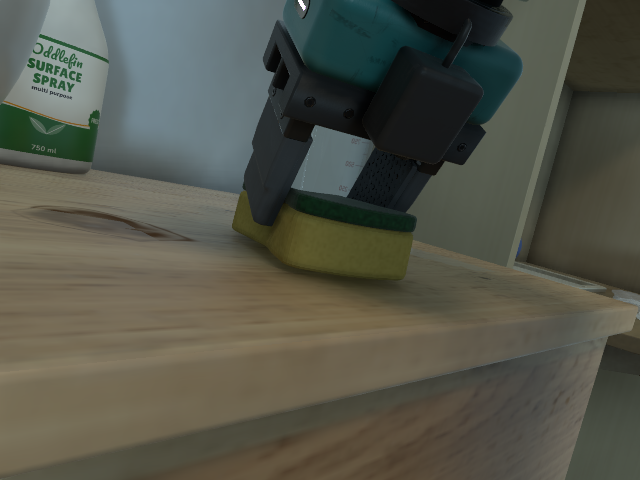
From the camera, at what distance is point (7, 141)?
0.37 metres

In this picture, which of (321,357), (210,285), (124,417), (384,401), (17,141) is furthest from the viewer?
(17,141)

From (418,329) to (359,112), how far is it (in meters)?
0.09

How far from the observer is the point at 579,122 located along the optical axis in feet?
4.10

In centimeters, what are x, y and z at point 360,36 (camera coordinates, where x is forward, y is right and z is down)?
(18.5, 1.5, -7.4)

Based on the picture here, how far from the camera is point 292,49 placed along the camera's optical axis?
0.671 feet

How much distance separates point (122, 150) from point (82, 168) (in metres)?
0.12

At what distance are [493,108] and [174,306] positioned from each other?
0.16 m

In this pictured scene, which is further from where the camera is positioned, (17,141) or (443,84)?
(17,141)

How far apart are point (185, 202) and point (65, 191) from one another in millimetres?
106

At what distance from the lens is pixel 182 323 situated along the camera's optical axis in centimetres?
12.6

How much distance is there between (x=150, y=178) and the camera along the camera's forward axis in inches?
22.55

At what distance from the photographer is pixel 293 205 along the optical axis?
0.22 m

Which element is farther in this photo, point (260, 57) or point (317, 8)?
point (260, 57)

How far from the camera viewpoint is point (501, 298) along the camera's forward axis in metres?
0.28

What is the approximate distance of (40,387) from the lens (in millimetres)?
89

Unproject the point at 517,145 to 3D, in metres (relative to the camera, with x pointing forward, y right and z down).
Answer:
(0.644, 0.251, -0.120)

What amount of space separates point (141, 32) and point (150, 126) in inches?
3.78

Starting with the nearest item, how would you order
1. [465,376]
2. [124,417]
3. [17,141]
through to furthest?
[124,417] < [465,376] < [17,141]

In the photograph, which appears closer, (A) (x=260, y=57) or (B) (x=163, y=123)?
(B) (x=163, y=123)

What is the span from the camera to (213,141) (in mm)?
617

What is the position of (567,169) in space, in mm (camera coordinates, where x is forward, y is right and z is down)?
(1263, 616, -176)

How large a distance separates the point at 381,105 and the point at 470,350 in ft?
0.34
